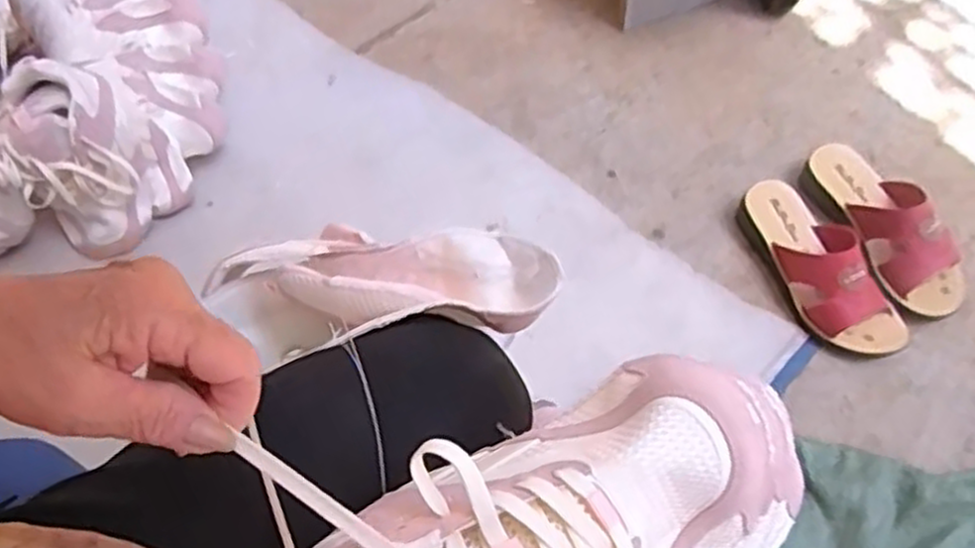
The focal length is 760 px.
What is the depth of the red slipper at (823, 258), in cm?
82.5
